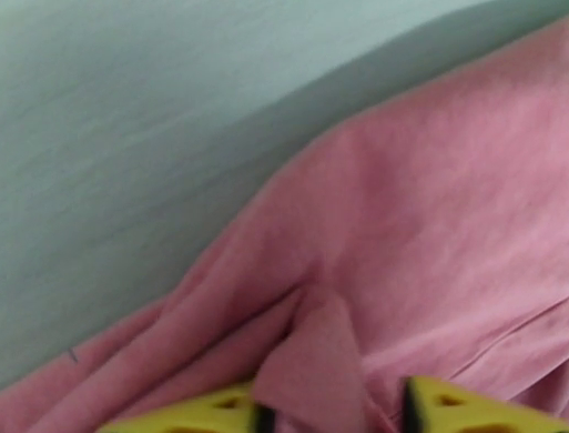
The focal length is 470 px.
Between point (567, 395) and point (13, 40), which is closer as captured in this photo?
point (13, 40)

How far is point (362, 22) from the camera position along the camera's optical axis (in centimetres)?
8.6

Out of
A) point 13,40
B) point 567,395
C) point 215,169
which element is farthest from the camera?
point 567,395

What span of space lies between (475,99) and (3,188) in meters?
0.093

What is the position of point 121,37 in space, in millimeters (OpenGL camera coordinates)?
(-28, 30, -72)

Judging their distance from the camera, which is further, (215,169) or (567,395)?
(567,395)

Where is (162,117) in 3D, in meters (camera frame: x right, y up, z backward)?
(-0.022, 0.017, -0.079)

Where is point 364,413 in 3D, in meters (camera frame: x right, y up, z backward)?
(0.014, -0.037, -0.080)

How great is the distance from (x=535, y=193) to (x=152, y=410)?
0.096 m

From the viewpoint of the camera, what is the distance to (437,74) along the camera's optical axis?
9.5 centimetres

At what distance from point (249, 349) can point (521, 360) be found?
8.6cm

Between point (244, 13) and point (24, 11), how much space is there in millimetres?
40

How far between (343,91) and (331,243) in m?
0.030

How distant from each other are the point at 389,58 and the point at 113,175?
59 millimetres

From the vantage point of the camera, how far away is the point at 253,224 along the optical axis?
0.084 metres

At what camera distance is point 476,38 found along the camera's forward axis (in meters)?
0.096

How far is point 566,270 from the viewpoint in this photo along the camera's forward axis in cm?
11.0

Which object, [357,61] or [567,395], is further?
[567,395]

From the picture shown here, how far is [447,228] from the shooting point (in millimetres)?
92

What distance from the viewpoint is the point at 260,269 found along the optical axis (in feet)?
0.279

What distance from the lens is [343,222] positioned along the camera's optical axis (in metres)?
0.088

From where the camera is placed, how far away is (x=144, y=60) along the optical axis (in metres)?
0.074

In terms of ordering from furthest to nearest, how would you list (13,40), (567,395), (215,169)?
1. (567,395)
2. (215,169)
3. (13,40)
